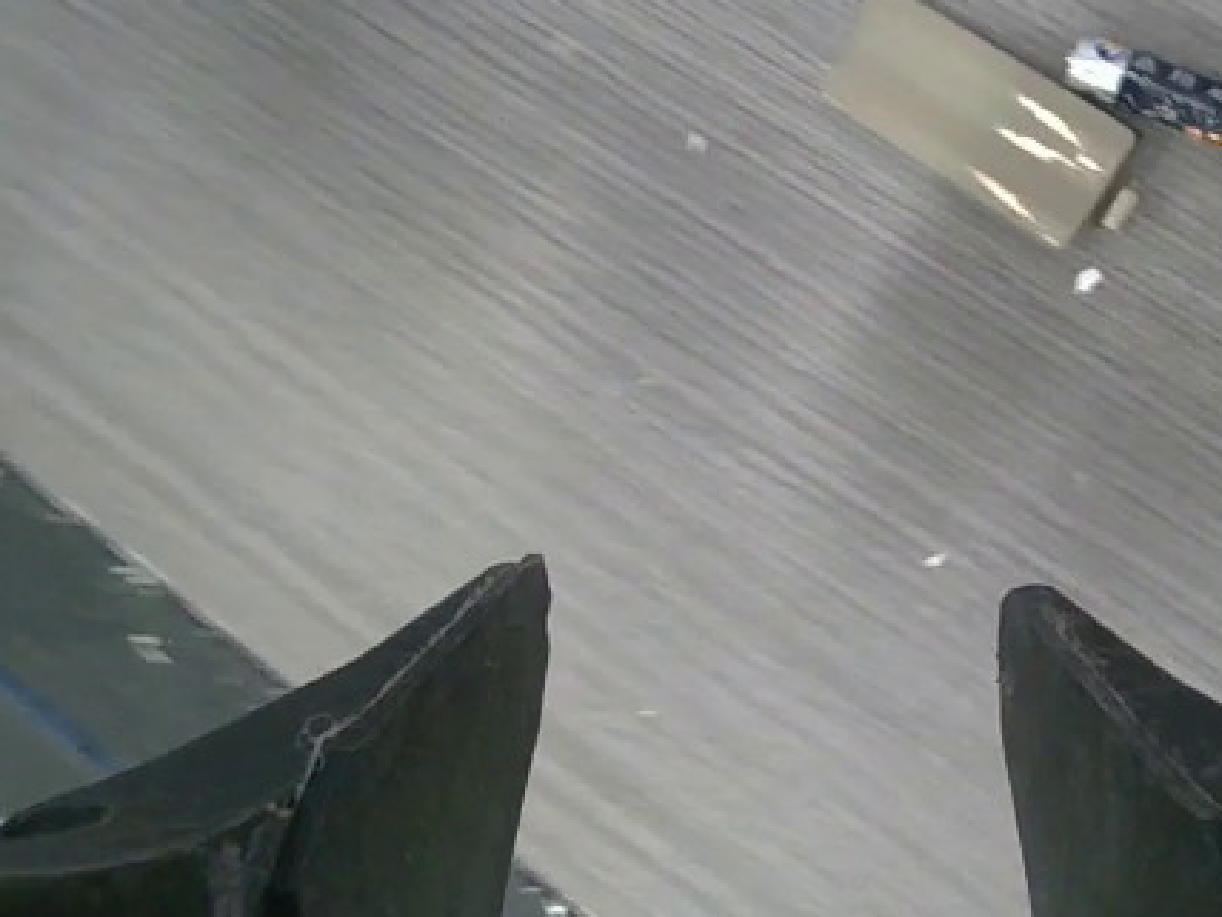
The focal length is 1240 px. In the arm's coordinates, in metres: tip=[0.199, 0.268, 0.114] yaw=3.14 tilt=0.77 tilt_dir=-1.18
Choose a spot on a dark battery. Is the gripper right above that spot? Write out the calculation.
Dark battery: at (1189, 95)
Going straight down, the gripper lands at: (956, 461)
Gap right in the image: about 0.040 m
Gap up in the image: about 0.067 m
Image right, in the arm's axes = (cos(yaw), sin(yaw)) = (cos(3.14), sin(3.14)) = (-1.000, 0.002)
Image up, in the arm's axes = (-sin(yaw), cos(yaw)) = (-0.002, -1.000)
Move = gap right * image right + gap up * image up = 0.040 * (-1.000, 0.002) + 0.067 * (-0.002, -1.000) = (-0.040, -0.067) m
New position = tip + move = (0.199, 0.268) + (-0.040, -0.067) = (0.159, 0.201) m
Length of the move = sqrt((-0.040)^2 + (-0.067)^2) = 0.078 m
Lined up (within 0.02 m)? 0.078 >= 0.02, so no
